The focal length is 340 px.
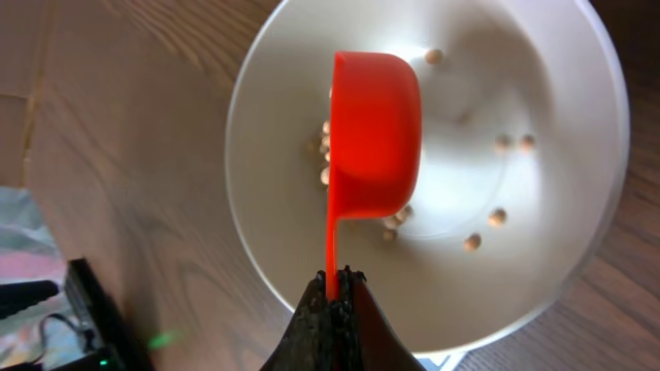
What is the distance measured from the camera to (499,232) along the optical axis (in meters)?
0.159

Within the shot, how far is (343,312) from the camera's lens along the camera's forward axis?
0.246ft

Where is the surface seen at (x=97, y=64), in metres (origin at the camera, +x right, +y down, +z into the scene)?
(-0.356, -0.185, 0.514)

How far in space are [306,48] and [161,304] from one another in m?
0.383

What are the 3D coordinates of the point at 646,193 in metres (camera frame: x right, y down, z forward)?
(0.156, 0.005, 0.162)

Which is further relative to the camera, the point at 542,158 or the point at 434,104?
the point at 434,104

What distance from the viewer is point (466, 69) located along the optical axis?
0.166 meters

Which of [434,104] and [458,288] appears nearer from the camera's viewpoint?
[458,288]

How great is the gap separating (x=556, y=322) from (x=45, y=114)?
2.802 feet

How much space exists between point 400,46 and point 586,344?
187mm

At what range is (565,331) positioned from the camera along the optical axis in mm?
181

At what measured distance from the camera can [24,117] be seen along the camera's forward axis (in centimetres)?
68.1

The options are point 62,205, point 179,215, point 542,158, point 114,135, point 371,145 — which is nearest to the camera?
point 371,145

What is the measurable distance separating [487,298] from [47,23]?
84.2 cm

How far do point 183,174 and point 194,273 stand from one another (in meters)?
0.114

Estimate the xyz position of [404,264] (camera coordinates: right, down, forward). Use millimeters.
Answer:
(43, 45, 185)

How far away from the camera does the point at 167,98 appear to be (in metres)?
0.403

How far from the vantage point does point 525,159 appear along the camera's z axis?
0.510ft

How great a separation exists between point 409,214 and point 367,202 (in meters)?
0.103

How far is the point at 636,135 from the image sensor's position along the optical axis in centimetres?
16.3

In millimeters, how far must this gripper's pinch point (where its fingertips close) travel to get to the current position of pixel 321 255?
95

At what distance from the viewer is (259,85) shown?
0.182 metres

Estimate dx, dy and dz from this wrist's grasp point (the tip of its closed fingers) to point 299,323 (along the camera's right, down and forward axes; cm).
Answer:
(-0.6, -0.4, -2.2)

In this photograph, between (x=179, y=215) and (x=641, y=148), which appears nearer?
(x=641, y=148)

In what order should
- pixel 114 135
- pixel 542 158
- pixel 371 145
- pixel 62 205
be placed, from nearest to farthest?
pixel 371 145 → pixel 542 158 → pixel 114 135 → pixel 62 205

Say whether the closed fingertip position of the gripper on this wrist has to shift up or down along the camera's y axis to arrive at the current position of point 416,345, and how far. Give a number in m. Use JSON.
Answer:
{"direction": "down", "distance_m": 0.026}

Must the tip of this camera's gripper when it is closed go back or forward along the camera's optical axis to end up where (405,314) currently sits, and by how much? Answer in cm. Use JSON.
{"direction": "forward", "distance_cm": 5.3}
